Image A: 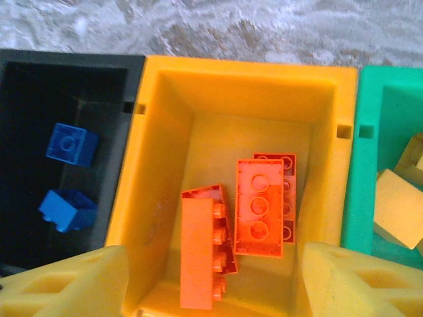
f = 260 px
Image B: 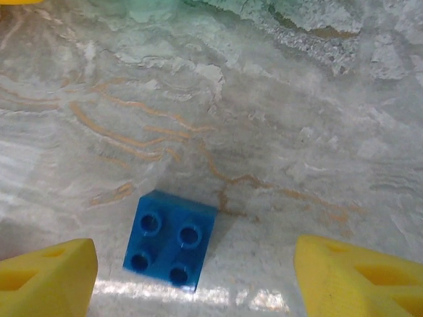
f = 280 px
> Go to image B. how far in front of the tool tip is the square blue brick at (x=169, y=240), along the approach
0.017 m
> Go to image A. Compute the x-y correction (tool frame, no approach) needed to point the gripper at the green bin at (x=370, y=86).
Right by 0.078 m, up by 0.050 m
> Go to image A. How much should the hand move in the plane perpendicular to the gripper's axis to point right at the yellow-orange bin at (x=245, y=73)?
Right by 0.017 m, up by 0.054 m
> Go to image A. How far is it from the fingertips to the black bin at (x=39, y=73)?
0.193 m
